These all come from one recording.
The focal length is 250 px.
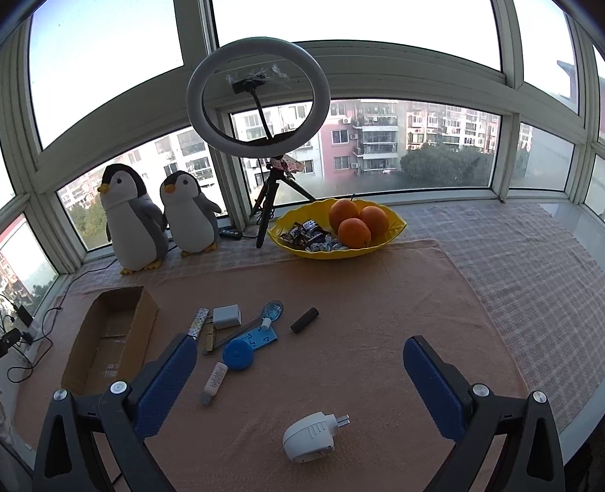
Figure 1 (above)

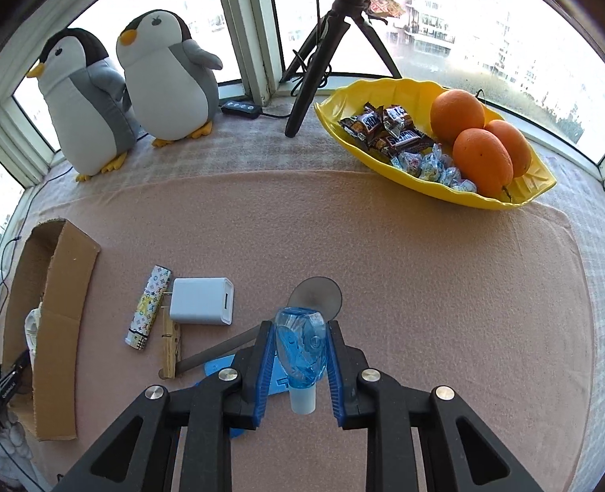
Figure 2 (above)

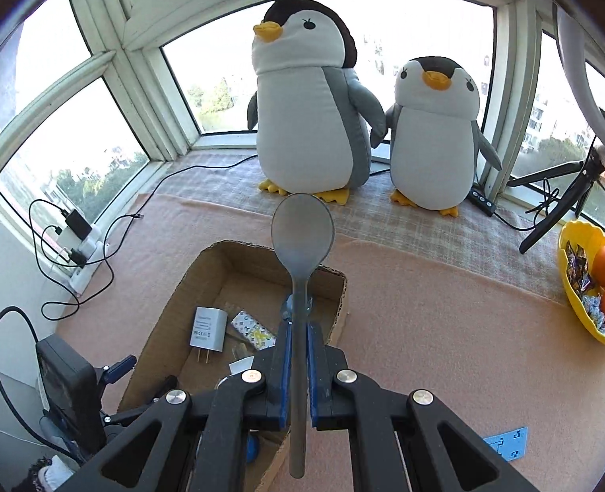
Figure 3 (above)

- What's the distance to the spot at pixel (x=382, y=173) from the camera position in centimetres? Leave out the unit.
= 38.9
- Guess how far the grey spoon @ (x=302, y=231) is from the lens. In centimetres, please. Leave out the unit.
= 12.5
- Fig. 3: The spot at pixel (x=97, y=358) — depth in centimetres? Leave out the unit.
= 26.7
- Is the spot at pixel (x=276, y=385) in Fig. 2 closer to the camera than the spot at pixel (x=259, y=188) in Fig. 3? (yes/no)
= yes
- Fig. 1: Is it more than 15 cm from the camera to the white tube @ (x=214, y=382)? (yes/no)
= yes
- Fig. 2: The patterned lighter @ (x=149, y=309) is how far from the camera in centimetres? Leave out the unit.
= 18.3
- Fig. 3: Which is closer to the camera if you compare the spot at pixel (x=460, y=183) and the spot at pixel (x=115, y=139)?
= spot at pixel (x=460, y=183)
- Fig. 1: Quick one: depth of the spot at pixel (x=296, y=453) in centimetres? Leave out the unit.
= 19.6
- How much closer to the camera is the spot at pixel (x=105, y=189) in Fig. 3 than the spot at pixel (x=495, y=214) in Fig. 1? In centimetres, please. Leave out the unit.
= 14.9
